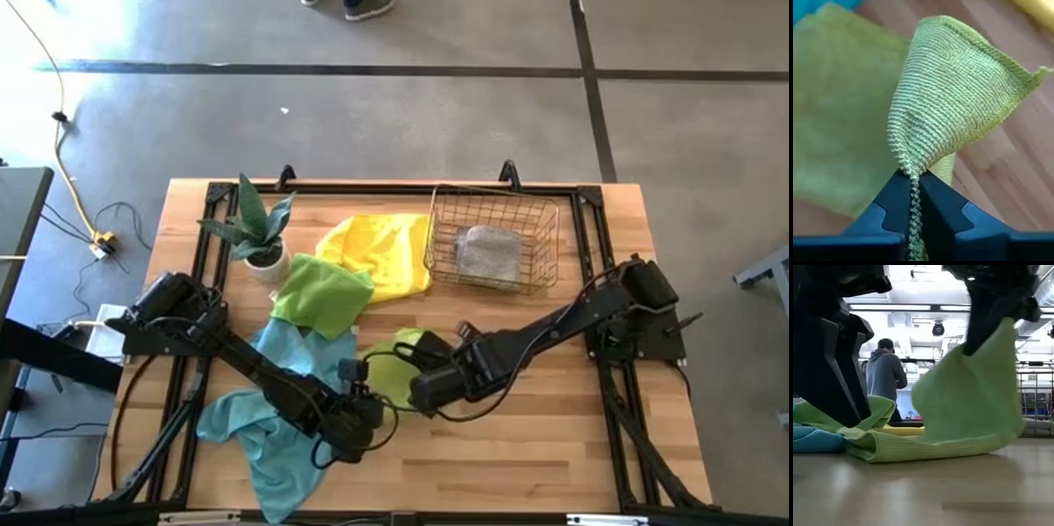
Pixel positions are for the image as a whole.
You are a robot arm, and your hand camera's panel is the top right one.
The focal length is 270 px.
Is the point at column 1039, row 6 at a shallower depth than the lime towel located at column 909, row 162?
A: Yes
B: No

B

What distance separates the point at column 916, row 249 from the point at column 1039, row 6?
A: 17.5 centimetres
B: 24.6 centimetres

B

the depth at the point at column 953, row 110?
A: 18.8 centimetres
B: 56.0 centimetres
C: 32.5 centimetres
D: 10.9 centimetres

D

closest to cam between the point at column 916, row 249 and the point at column 793, row 7?
A: the point at column 916, row 249
B: the point at column 793, row 7

A

Can you tell me which is farther away, the point at column 918, row 124 or the point at column 1029, row 129?
A: the point at column 1029, row 129
B: the point at column 918, row 124

A

What's the distance between the point at column 918, row 124 and the lime towel located at column 909, row 162?
A: 1.5 centimetres
B: 3.1 centimetres

A

